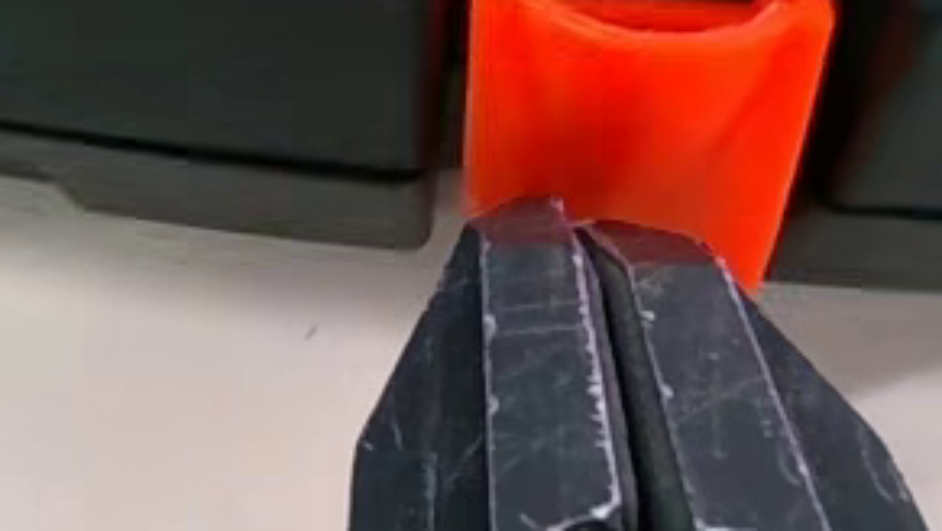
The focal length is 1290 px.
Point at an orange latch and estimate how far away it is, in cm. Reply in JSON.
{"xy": [639, 105], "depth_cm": 9.2}
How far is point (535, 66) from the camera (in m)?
0.090
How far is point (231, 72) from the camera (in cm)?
10.1
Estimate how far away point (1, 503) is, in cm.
12.9
